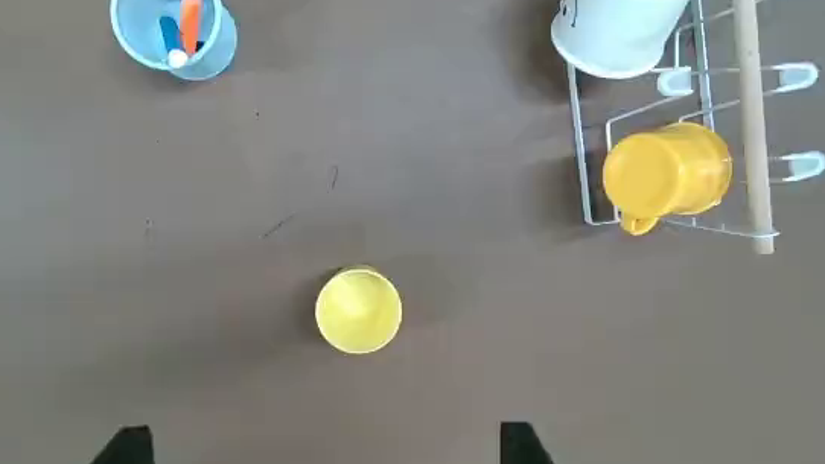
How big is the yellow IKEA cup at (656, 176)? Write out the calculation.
Real span: about 9.6 cm
Opposite edges: (608, 194), (728, 151)
Span in the image = sqrt((728 - 608)^2 + (194 - 151)^2) = 127 px
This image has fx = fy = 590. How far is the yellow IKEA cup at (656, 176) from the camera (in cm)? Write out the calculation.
Depth = focal length * real span / span in the image = 590 * 9.6 / 127 = 44.6 cm
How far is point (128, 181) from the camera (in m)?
0.583
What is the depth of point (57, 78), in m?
0.570
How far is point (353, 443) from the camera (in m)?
0.616
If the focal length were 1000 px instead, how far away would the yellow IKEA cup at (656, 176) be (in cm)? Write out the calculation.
Depth = focal length * real span / span in the image = 1000 * 9.6 / 127 = 75.6 cm
